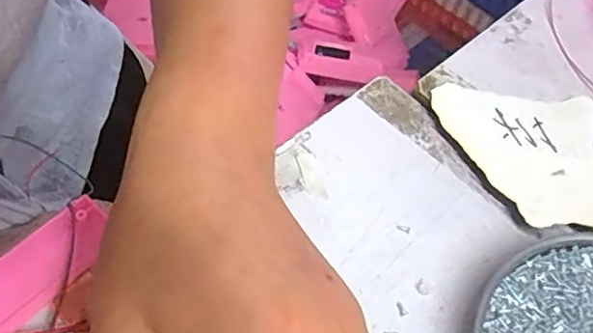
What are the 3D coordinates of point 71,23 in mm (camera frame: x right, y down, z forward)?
(-152, -96, 382)

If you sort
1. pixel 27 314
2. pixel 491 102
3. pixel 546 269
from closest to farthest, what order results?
1. pixel 27 314
2. pixel 546 269
3. pixel 491 102

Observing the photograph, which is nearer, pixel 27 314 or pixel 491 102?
pixel 27 314

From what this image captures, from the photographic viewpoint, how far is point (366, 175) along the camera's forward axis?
32.5 cm

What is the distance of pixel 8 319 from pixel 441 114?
24.6 centimetres

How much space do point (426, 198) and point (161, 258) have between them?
0.192m

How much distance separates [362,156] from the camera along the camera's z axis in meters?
0.331

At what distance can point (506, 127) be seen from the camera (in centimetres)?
34.3

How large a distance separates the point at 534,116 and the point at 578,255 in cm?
9.4

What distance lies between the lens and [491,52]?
1.236ft

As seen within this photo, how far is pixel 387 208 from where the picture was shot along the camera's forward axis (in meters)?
0.314

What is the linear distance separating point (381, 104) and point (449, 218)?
0.079 metres

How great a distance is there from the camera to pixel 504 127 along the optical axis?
342mm

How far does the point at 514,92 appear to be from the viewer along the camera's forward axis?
14.13 inches

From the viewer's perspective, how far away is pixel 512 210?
12.43 inches

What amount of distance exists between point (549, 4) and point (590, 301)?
215mm

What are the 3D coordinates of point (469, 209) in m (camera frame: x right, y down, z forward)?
(0.091, 0.023, 0.321)

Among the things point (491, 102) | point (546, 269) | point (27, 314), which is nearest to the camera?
point (27, 314)

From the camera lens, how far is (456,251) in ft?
0.996

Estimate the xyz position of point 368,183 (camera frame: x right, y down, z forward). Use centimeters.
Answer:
(3.9, 0.9, 32.2)

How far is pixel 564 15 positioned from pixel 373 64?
526 mm
